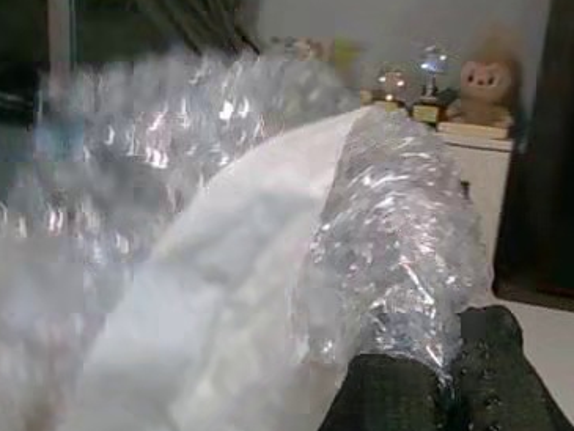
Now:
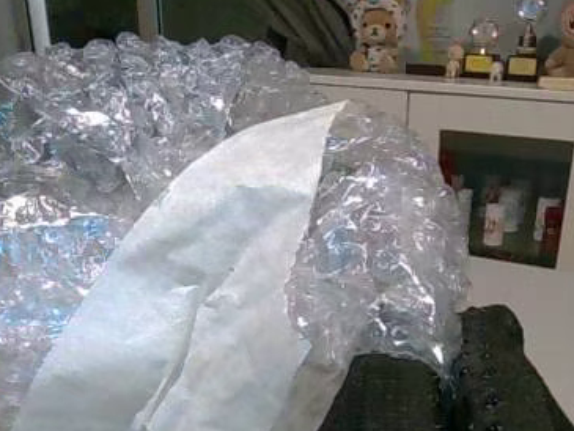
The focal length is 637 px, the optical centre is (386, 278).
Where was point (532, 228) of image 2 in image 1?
hidden
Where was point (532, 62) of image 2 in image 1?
[434, 109]
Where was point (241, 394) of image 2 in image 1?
moved
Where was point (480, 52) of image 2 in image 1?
[387, 98]
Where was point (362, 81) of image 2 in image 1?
hidden
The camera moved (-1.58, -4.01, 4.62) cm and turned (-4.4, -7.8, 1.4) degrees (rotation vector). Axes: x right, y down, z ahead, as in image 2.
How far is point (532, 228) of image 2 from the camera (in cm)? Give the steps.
Match in image 1: hidden, so can't triangulate
Depth ≈ 117.6 cm
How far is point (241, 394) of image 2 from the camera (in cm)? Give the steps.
Match in image 1: it moved, so can't triangulate
Depth ≈ 10.1 cm
